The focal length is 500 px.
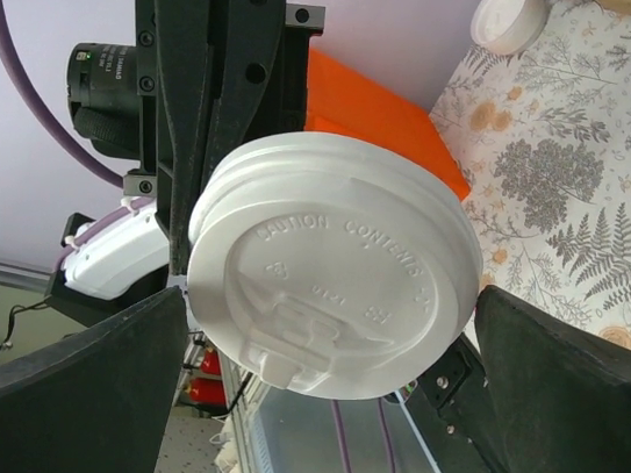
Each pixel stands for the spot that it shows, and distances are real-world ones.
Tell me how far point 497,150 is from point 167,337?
60.1cm

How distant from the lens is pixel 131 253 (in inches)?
16.87

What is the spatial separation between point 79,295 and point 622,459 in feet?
1.58

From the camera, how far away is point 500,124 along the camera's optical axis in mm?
653

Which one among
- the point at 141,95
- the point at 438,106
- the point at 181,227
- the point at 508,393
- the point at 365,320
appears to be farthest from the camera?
the point at 438,106

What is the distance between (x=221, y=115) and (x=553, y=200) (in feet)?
1.55

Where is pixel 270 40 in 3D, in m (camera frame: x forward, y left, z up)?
(0.194, 0.017, 0.076)

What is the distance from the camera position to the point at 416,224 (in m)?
0.12

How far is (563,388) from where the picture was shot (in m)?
0.09

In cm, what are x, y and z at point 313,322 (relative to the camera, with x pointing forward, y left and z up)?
(14.3, 0.1, -2.4)

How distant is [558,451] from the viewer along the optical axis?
93 millimetres

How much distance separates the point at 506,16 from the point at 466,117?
14.2 centimetres

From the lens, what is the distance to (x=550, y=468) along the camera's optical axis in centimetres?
9.7

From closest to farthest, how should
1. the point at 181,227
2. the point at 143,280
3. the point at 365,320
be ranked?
1. the point at 365,320
2. the point at 181,227
3. the point at 143,280

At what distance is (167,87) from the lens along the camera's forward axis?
187 millimetres

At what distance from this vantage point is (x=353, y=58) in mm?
759

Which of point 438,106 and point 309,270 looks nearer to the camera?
point 309,270

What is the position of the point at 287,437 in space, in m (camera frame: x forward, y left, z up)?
(0.901, 0.049, -0.359)

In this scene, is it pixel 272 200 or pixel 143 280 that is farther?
pixel 143 280

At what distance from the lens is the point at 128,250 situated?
425 mm

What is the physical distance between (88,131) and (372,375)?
23.1 cm

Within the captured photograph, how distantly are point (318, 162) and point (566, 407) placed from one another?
7.2cm

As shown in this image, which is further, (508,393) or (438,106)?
(438,106)
